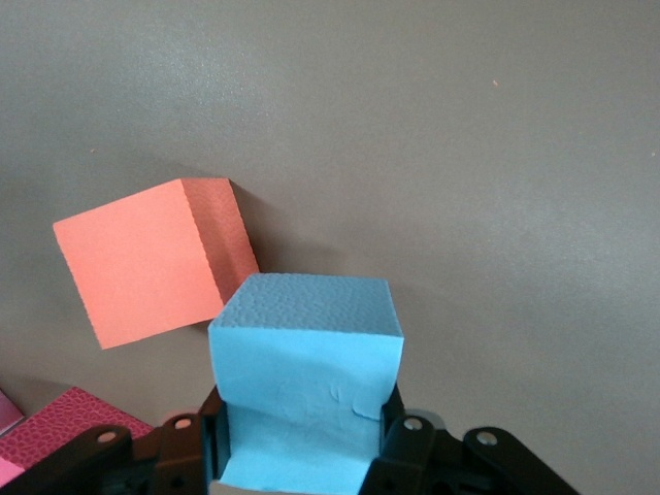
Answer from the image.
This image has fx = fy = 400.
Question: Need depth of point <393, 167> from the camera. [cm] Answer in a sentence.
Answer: I'd say 21.2 cm.

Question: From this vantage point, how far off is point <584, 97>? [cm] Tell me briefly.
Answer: Around 20.1 cm.

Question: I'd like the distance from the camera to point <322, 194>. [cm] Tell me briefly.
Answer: 21.7 cm from the camera.

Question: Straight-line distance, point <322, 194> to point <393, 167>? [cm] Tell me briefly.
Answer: Approximately 4.1 cm.

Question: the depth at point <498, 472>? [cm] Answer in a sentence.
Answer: The depth is 9.3 cm.

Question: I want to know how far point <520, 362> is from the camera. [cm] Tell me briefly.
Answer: Close to 22.6 cm.

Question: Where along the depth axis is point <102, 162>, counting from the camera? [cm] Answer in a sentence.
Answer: I'd say 22.1 cm.

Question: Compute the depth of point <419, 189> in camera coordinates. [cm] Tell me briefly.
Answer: Roughly 21.3 cm from the viewpoint.

